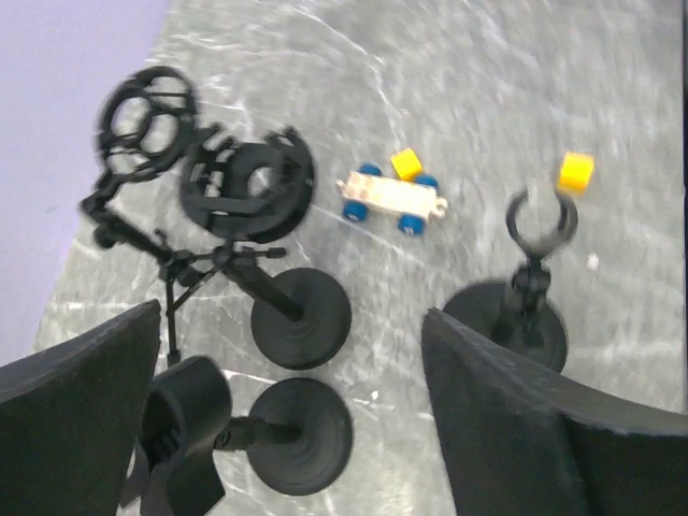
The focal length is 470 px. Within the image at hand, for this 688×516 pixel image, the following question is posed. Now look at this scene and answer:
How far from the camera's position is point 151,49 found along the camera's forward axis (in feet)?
2.348

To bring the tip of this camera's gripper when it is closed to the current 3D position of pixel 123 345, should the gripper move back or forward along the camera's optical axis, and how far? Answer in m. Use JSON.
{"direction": "back", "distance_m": 0.034}

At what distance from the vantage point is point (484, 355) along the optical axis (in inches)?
4.10

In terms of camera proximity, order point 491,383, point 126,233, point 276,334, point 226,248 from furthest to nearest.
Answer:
point 276,334, point 126,233, point 226,248, point 491,383

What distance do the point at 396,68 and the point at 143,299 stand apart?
42.9 centimetres

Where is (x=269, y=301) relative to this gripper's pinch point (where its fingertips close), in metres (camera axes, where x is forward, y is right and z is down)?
(0.264, -0.050, 0.021)

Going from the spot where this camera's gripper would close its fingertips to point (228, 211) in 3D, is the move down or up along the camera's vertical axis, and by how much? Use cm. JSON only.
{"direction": "up", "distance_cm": 5.1}

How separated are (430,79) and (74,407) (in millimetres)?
567

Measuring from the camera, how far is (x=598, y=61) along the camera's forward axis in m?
0.532

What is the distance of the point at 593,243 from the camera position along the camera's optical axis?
1.522 feet

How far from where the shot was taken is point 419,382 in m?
0.453

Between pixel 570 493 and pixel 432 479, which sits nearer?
pixel 570 493

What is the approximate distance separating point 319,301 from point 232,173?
0.171 meters

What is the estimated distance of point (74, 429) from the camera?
0.090 m

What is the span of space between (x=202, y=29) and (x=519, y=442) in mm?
775

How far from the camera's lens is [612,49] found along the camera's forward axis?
53.4 centimetres

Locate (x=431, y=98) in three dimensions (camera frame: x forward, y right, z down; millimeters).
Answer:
(564, 103, -191)

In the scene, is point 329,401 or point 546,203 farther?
point 546,203

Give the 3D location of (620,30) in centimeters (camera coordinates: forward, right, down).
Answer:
(54.0, 30.8, -25.4)

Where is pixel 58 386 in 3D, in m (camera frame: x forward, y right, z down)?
(0.084, -0.054, 0.024)

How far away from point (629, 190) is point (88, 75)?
678 millimetres

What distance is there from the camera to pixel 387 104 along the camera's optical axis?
1.887 ft

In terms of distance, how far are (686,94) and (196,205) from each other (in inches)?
19.77

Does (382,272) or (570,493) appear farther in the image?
(382,272)

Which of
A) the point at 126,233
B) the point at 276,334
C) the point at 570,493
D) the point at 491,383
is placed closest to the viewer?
the point at 570,493

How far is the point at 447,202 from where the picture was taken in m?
0.512

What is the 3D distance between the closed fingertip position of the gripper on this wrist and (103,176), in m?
0.294
